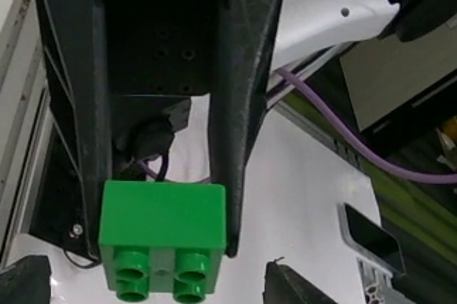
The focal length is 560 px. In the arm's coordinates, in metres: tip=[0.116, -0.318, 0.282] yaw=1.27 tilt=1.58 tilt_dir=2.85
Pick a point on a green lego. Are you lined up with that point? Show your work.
Green lego: pixel (162, 228)
Going straight down, the gripper lands at: (152, 273)
Offset right in the picture ≈ -0.007 m
Offset up in the picture ≈ 0.004 m
Picture right, in the arm's axes = (cos(yaw), sin(yaw)) = (cos(1.27), sin(1.27)) = (0.296, 0.955)
Picture up, in the arm's axes = (-sin(yaw), cos(yaw)) = (-0.955, 0.296)
Move = offset right × picture right + offset up × picture up = -0.007 × (0.296, 0.955) + 0.004 × (-0.955, 0.296) = (-0.006, -0.006) m
Target = tip + move = (0.116, -0.318) + (-0.006, -0.006) = (0.110, -0.324) m
Distance to move = √((-0.006)² + (-0.006)²) = 0.008 m
Lined up (within 0.02 m)? 0.008 < 0.02, so yes
